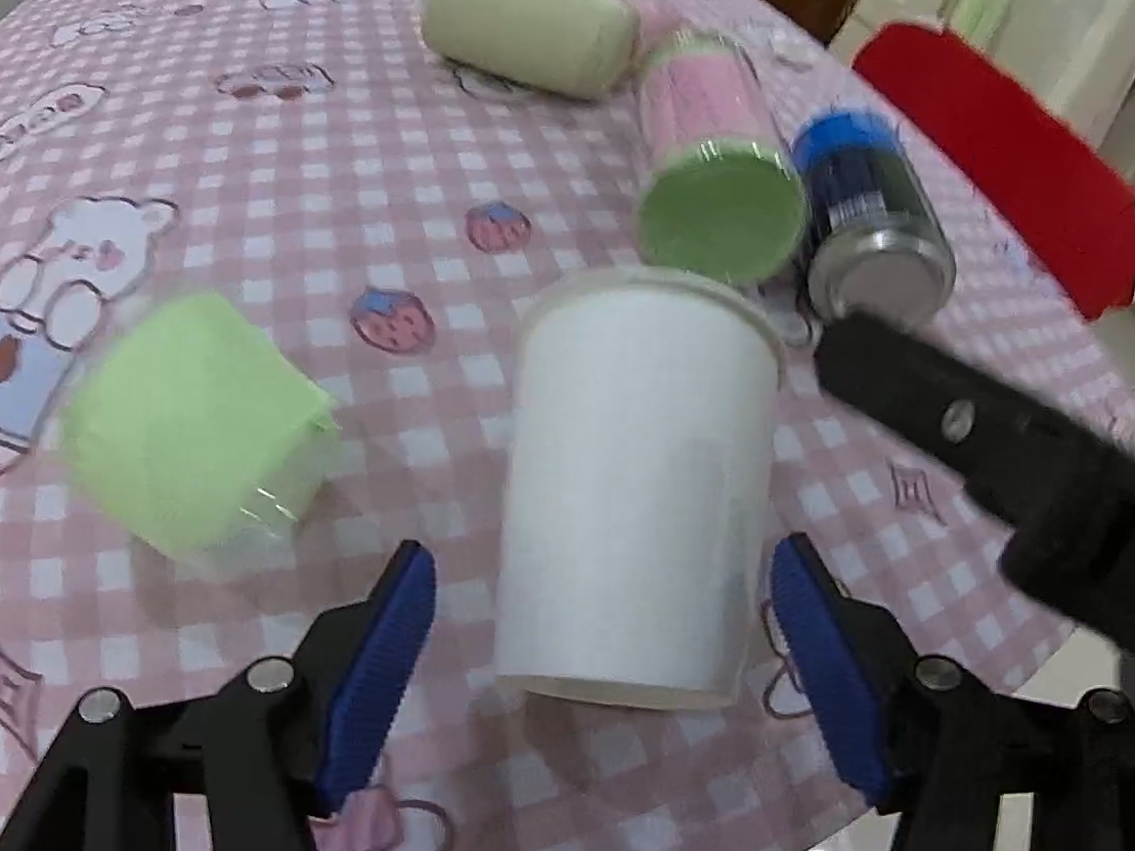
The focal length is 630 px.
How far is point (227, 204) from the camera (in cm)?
21.8
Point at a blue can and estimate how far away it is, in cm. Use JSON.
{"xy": [876, 249], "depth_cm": 22.3}
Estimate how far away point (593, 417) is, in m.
0.132
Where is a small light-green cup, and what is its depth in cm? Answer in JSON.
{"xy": [199, 438], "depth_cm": 10.6}
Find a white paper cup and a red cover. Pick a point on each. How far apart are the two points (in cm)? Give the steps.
White paper cup: at (648, 374), depth ≈ 13.3 cm
Red cover: at (1063, 199), depth ≈ 52.5 cm
Gap in the image plane ≈ 53.1 cm
Depth gap = 52.5 − 13.3 = 39.2 cm
Total distance = √(gap in the image plane² + depth gap²) = √(53.1² + 39.2²) = 66.0 cm
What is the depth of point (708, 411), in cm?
13.3
